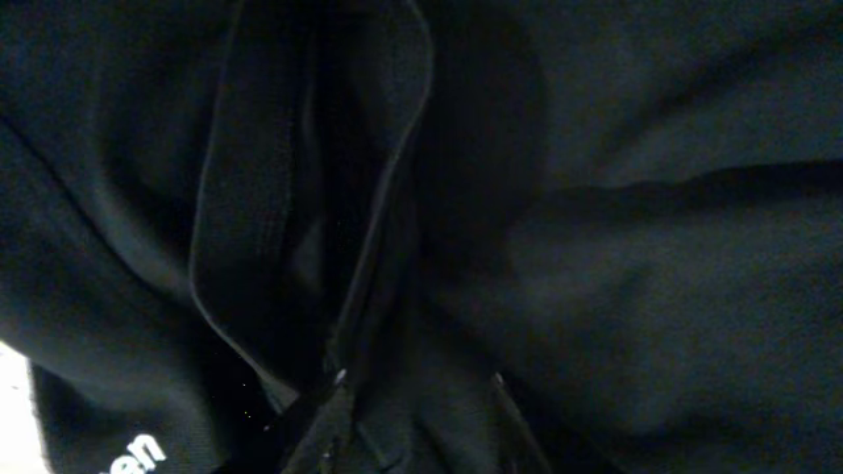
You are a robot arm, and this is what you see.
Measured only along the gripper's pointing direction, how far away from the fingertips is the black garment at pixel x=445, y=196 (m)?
About 0.065 m.

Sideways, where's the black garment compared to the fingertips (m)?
Right: 0.009 m.

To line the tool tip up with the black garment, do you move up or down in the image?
Up.

